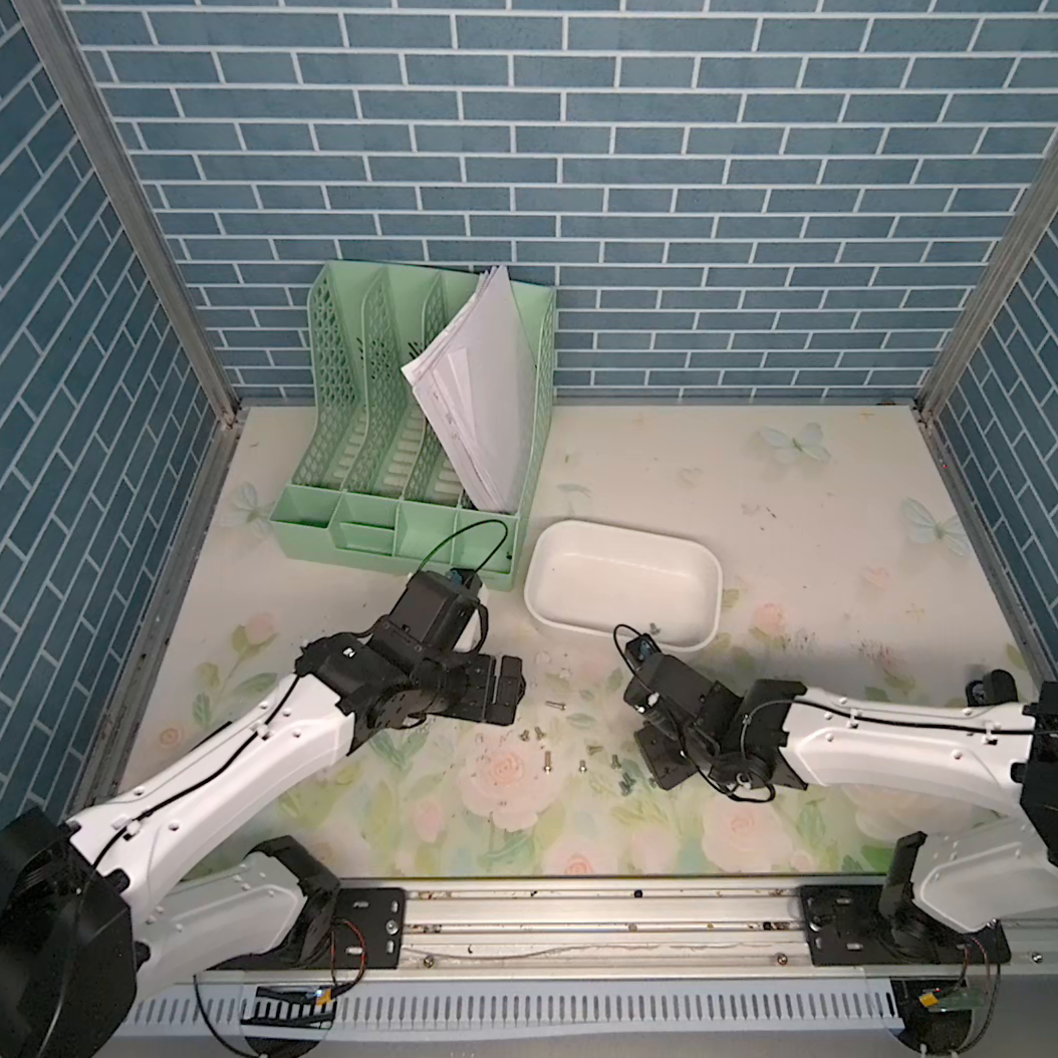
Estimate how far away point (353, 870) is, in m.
0.790
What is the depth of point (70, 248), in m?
0.875
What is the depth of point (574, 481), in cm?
113.5
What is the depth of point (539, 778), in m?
0.850
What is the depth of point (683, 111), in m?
0.898
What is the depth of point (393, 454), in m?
1.160
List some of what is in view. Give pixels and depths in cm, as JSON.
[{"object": "aluminium base rail", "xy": [713, 969], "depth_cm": 73.4}, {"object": "white paper stack", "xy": [473, 381], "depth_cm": 92.3}]
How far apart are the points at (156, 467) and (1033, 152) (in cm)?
125.1
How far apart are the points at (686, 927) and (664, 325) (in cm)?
79.8
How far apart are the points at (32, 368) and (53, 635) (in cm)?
29.8
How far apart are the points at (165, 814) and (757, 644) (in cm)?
71.4
